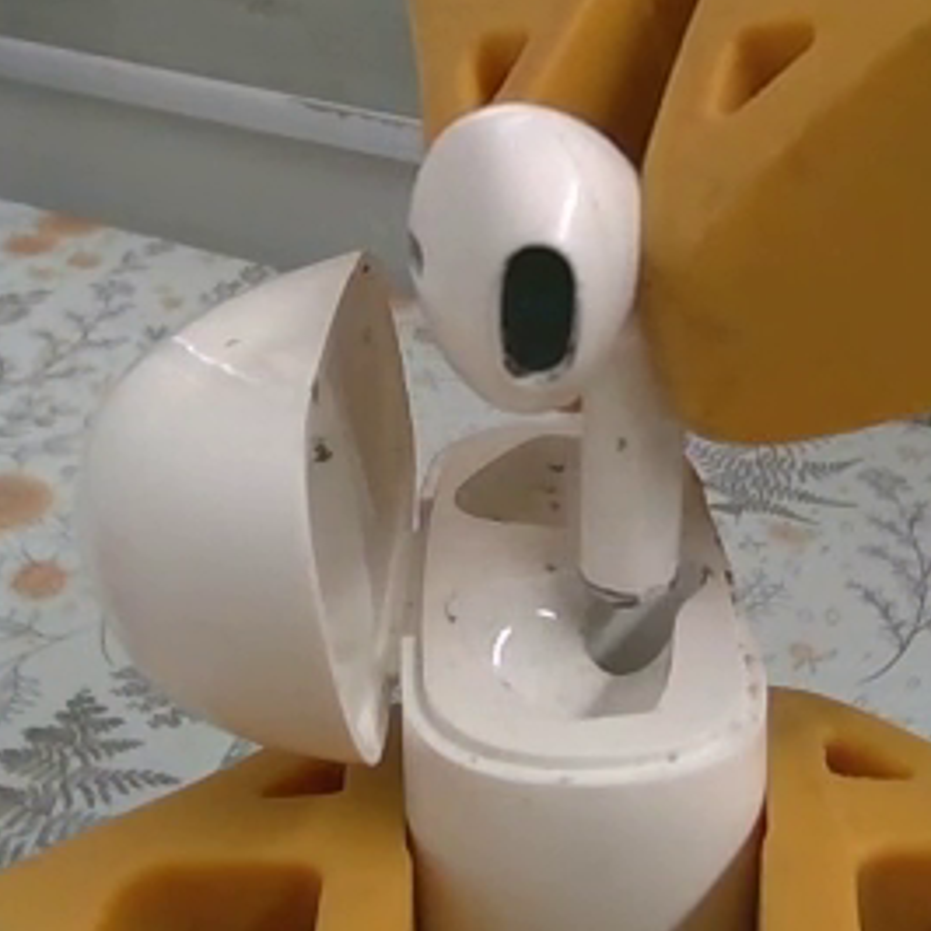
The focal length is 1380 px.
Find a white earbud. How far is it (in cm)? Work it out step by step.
Pixel: (526, 197)
Edges: (525, 106), (525, 411)
Size in pixels = 411 - 106 = 305 px
Actual size ~ 1.5 cm
Depth = focal length * actual size / size in pixels = 1380 * 1.5 / 305 = 6.8 cm
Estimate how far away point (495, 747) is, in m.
0.069
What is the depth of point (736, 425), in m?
0.077
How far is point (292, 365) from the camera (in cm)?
7.6
